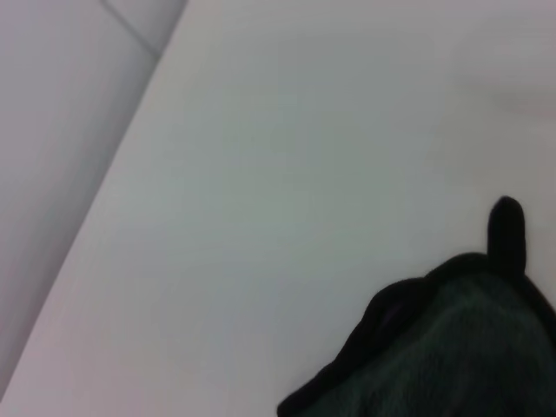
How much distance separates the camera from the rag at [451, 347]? approximately 21.2 cm
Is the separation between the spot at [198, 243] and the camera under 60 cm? yep
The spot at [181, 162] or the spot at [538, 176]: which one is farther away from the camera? the spot at [181, 162]
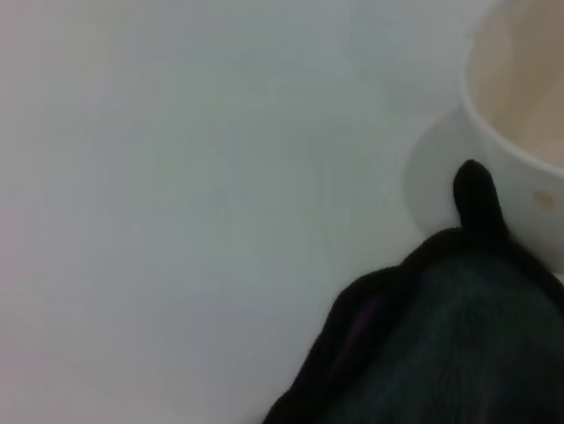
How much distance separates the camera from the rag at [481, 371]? approximately 21.3 cm
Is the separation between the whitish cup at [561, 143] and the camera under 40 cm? yep
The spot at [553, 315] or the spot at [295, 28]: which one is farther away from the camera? the spot at [295, 28]
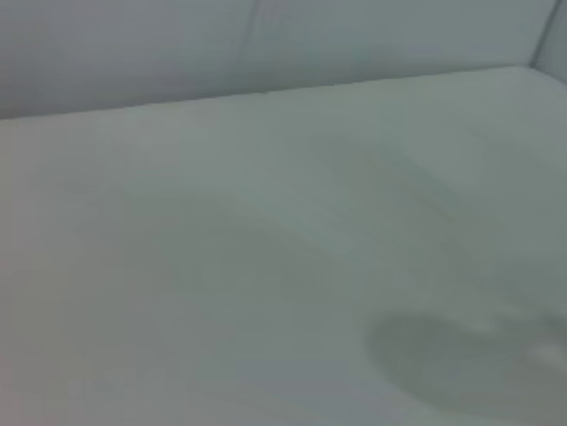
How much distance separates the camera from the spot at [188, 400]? approximately 35.9 cm
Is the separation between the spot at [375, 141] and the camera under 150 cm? yep
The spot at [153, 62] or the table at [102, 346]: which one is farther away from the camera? the spot at [153, 62]
